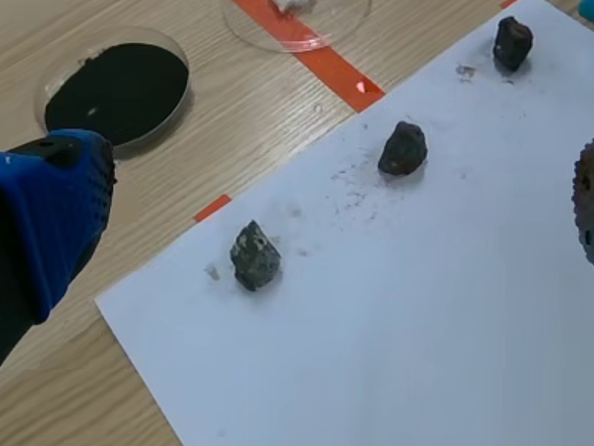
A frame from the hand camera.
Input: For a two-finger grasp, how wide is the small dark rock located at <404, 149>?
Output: roughly 2cm
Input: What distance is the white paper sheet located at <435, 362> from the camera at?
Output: That's 25cm.
